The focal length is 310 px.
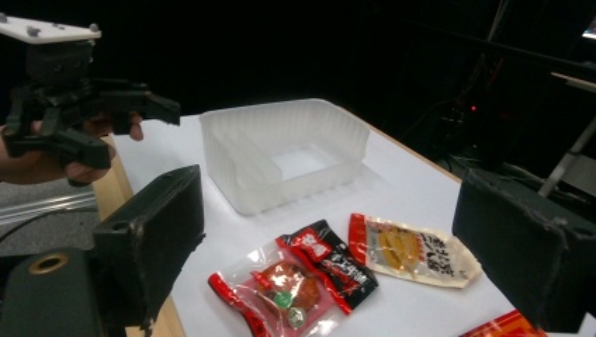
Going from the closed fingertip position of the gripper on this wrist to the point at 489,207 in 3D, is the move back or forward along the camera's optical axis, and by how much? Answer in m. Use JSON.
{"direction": "back", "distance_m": 0.035}

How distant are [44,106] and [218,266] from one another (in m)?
0.223

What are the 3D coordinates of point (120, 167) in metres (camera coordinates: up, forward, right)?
(0.000, 0.474, -0.276)

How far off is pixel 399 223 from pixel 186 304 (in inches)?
11.39

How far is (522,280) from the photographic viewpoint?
69 millimetres

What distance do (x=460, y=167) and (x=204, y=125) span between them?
1904 millimetres

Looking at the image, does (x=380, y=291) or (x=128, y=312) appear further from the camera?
(x=380, y=291)

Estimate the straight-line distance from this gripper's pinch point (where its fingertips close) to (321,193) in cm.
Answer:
36.2

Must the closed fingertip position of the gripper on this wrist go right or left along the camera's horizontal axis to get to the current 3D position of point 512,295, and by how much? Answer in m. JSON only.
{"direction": "right", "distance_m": 0.043}

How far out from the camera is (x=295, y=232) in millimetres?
367

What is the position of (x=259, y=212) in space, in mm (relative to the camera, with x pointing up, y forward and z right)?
(-61, 415, -51)

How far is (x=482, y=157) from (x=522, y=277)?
2.102m

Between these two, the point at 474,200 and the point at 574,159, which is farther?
the point at 574,159

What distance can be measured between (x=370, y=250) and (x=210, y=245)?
0.620 feet

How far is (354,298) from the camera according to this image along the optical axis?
0.310 meters

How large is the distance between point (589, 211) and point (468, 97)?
34.86 inches

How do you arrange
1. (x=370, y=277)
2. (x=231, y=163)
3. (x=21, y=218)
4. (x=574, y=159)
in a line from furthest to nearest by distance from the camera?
(x=574, y=159)
(x=21, y=218)
(x=231, y=163)
(x=370, y=277)

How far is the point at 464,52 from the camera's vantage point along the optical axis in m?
1.423

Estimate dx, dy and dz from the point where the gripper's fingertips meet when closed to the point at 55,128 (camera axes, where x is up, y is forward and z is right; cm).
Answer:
(3.8, 12.8, -20.1)

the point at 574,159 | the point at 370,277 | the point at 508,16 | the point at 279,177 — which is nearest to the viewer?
the point at 370,277

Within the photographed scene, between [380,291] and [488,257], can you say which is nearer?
[488,257]

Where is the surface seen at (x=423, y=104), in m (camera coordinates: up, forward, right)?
(0.331, 1.595, 0.662)

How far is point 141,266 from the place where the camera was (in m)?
0.061

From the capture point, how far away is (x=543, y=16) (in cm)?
152.2

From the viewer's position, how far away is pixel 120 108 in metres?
0.305

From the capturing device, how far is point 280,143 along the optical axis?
54.8 cm

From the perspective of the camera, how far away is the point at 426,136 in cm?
168.9
